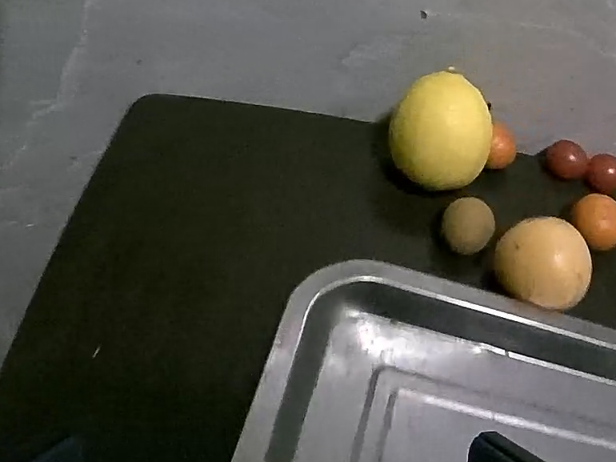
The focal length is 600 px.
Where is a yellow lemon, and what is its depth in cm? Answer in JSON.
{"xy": [441, 132], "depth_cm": 28.3}
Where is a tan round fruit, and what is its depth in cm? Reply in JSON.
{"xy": [542, 263], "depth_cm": 26.0}
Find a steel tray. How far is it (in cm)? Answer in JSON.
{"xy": [428, 293], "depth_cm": 26.5}
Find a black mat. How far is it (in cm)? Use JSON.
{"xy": [172, 254], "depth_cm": 28.1}
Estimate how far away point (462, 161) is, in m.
0.289
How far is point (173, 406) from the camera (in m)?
0.240
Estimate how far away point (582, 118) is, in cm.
32.1
